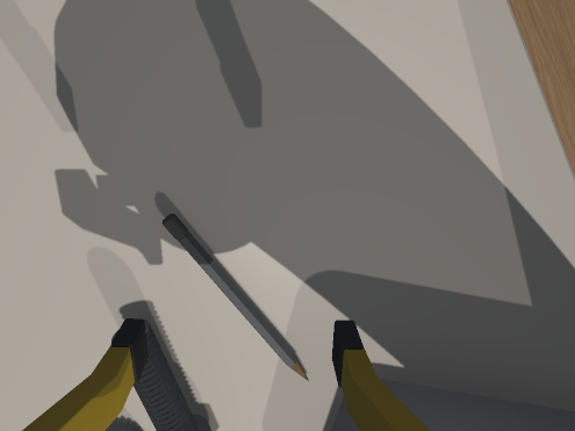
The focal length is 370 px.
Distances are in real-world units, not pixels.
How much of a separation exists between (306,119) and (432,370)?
157 millimetres

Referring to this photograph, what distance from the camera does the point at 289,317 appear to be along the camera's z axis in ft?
0.656

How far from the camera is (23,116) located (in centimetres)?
15.4

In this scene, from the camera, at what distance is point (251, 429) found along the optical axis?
22.6cm

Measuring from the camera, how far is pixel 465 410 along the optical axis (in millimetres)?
211

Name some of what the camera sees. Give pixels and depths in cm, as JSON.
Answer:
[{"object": "bolt", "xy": [174, 421], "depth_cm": 19.2}, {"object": "pencil", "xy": [231, 292], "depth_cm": 18.4}]

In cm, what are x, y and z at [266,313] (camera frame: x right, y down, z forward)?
(-1.2, 5.1, 19.8)

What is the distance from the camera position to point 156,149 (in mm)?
164

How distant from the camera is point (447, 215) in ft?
0.606

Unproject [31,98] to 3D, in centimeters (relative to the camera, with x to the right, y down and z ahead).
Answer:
(-11.2, -5.1, 15.2)

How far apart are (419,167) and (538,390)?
0.154m

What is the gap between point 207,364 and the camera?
0.681 feet

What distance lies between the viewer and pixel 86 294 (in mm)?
187

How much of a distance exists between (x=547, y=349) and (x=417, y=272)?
8.9 centimetres

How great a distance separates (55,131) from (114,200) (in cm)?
4.0
